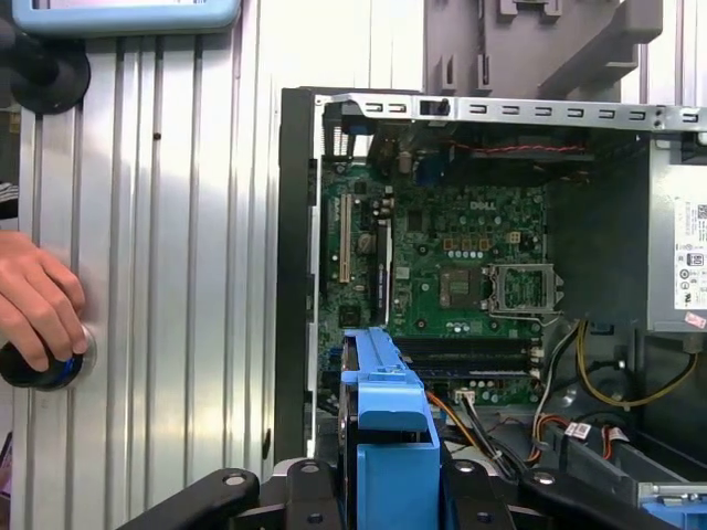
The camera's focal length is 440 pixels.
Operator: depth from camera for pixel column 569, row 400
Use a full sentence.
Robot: From where the picture was taken, pixel column 569, row 400 is about 45.5 cm away.
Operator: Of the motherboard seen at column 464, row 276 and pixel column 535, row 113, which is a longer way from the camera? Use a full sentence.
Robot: Of the motherboard seen at column 464, row 276 and pixel column 535, row 113, the more remote from the camera is the motherboard seen at column 464, row 276.
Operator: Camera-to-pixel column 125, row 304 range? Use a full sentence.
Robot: Looking through the camera, pixel column 125, row 304 is about 44.8 cm away.
